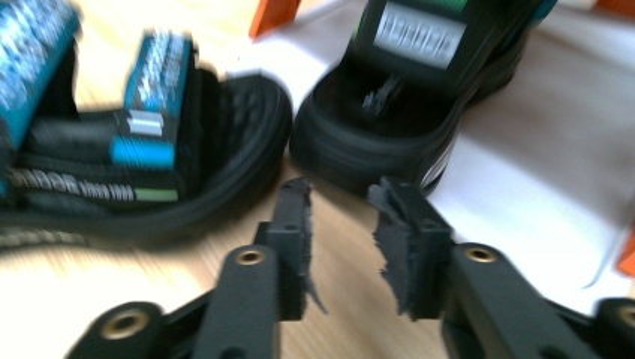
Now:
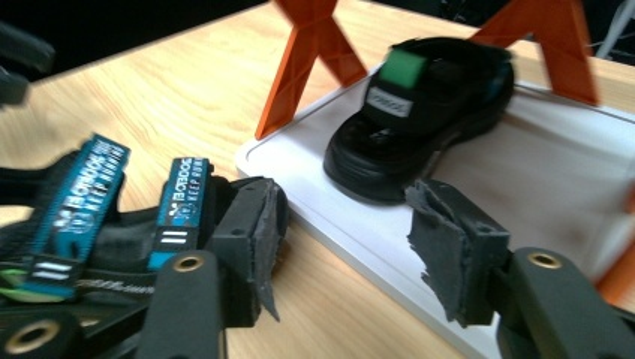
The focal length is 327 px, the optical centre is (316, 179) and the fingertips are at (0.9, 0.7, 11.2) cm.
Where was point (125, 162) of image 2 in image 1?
[75, 28]
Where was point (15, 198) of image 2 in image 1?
out of view
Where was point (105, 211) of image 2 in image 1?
[46, 86]
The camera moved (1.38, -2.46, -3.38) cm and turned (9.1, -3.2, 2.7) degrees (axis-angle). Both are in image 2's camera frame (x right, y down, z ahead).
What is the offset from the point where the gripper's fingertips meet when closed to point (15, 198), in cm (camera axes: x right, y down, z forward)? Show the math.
In image 1: out of view, so can't triangulate
Depth ≈ 14.9 cm
Right of the camera ≈ -13.9 cm
Down from the camera ≈ 0.9 cm
Offset = (right, down, depth) - fingertips = (-13.9, 0.9, 14.9) - (0.9, 0.7, 11.2) = (-14.8, 0.2, 3.7) cm
Between the fingers? no
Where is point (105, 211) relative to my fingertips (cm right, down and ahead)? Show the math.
In image 1: (46, 86)
Lens distortion: small
Without the rotation = (46, 86) rotated by (-9.1, 3.2, -2.7) degrees = (80, 154)
Disparity in y = 154 - 211 = -57 px
Pixels from centre = 154 - 179 = -25 px
Depth = (focal length * move down - pixels from centre * move ahead) / disparity = (327 * (-2.46) - (-25) * (-3.38)) / (-57) = (-804.42 - 84.5) / (-57) = -888.92 / (-57) = 15.6 cm
Right of the camera ≈ -10.2 cm
Down from the camera ≈ 1.6 cm
Offset = (right, down, depth) - fingertips = (-10.2, 1.6, 15.6) - (0.9, 0.7, 11.2) = (-11.1, 0.9, 4.4) cm
Between the fingers? no
